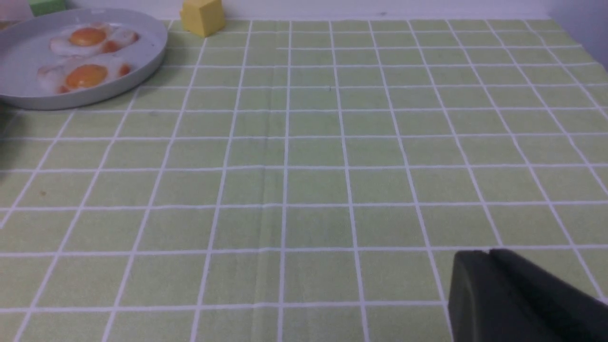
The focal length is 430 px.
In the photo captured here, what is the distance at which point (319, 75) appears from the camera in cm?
44.7

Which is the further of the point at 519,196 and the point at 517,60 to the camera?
the point at 517,60

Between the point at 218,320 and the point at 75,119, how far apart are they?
24.8 cm

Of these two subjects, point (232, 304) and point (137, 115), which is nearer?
point (232, 304)

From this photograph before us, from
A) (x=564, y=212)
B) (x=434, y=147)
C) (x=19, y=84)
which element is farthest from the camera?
(x=19, y=84)

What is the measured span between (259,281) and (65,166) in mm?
193

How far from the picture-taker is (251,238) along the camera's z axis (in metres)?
0.291

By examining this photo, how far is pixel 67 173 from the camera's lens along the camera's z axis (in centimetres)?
33.5

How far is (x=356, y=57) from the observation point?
475 mm

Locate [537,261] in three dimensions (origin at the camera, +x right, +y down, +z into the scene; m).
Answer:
(0.145, 0.054, 0.280)

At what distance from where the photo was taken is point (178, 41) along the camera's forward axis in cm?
49.6

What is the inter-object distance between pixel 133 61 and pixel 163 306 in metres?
0.295

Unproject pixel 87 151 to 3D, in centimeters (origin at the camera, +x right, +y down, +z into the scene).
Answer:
(-18.5, -2.3, 35.5)

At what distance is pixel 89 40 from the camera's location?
0.469 m

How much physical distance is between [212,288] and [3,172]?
0.206 m

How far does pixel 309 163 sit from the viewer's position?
0.347 meters

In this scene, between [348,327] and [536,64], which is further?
[536,64]

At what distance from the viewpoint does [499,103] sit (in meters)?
0.412

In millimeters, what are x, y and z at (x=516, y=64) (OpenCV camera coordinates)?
(219, -124, 467)

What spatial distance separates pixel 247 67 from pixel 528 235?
31.3 cm

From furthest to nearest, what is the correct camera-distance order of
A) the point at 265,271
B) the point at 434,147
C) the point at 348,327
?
1. the point at 434,147
2. the point at 265,271
3. the point at 348,327

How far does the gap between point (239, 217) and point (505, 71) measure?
0.329 meters

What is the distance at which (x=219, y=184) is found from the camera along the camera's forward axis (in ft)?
1.080
